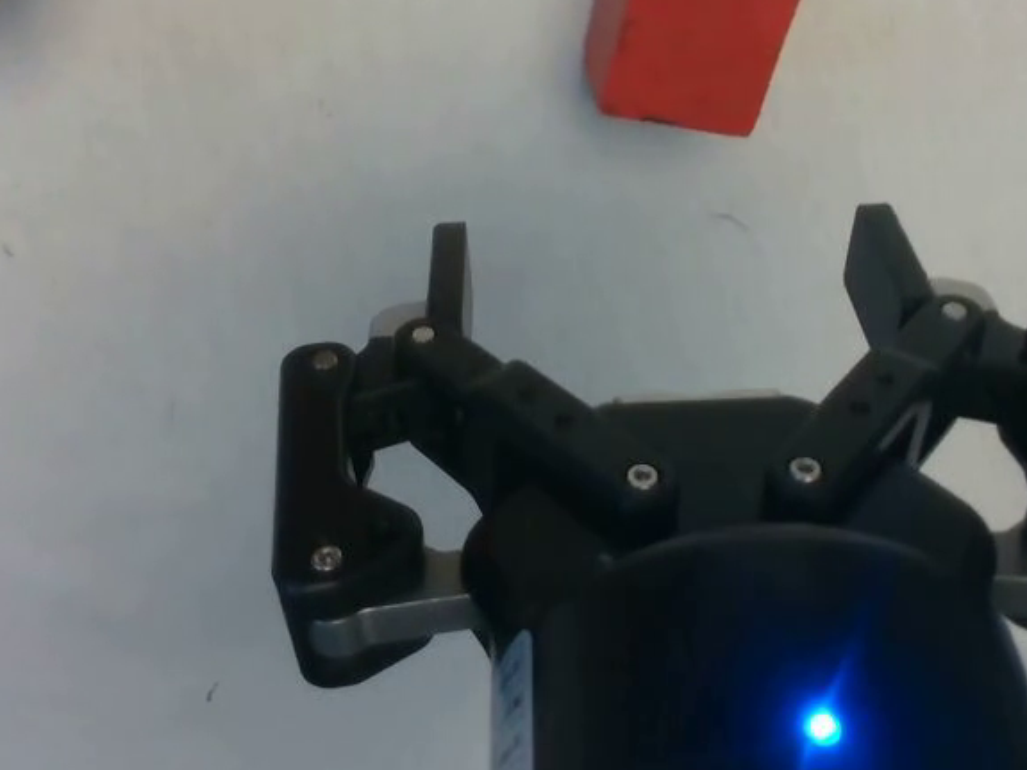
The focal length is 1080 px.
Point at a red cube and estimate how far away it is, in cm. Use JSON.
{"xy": [693, 18], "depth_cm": 30.6}
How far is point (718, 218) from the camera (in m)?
0.40
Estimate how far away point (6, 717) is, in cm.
53.8
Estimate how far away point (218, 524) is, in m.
0.47
